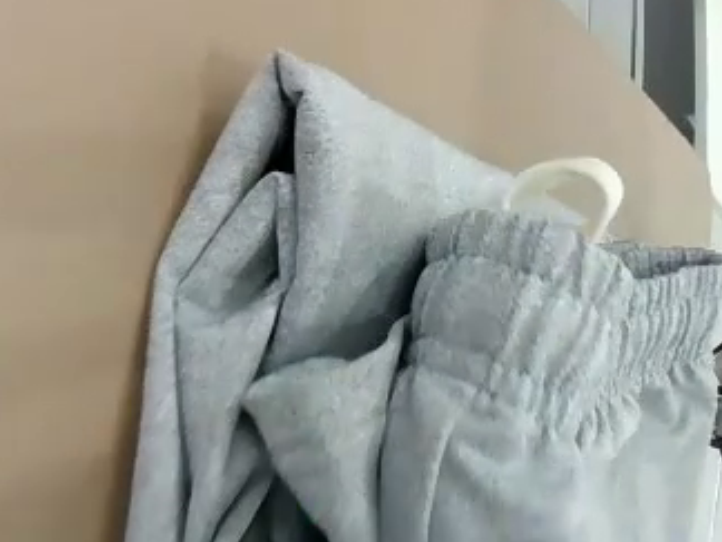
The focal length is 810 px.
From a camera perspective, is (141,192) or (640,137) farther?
(640,137)

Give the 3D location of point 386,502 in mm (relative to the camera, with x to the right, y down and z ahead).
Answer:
(5, 44, 148)

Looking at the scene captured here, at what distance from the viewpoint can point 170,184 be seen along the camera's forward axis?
15.6 centimetres

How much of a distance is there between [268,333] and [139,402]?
0.096 ft

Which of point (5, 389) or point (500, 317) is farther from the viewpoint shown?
point (500, 317)

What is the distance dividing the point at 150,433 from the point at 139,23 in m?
0.08

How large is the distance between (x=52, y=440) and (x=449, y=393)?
0.07 meters

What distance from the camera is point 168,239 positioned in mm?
157

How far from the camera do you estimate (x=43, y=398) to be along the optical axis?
0.13 metres

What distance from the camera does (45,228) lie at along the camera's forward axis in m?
0.13

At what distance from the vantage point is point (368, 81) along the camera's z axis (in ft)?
0.70

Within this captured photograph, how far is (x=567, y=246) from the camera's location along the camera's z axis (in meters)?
0.16

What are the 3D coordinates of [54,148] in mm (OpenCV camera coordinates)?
(-53, -22, 132)

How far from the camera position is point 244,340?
15.7 centimetres

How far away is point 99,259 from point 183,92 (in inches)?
1.52

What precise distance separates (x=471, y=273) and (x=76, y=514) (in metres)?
0.09

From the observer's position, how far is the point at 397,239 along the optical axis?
0.18 meters

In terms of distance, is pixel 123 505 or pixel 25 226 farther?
pixel 123 505

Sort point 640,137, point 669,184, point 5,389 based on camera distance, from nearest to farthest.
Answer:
point 5,389, point 640,137, point 669,184

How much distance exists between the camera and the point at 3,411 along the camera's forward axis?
0.12 meters

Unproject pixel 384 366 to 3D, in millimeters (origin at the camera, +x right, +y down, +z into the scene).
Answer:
(5, 19, 161)

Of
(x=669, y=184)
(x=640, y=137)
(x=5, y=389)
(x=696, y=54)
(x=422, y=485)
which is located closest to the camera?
(x=5, y=389)

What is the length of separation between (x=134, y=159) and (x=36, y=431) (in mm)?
53
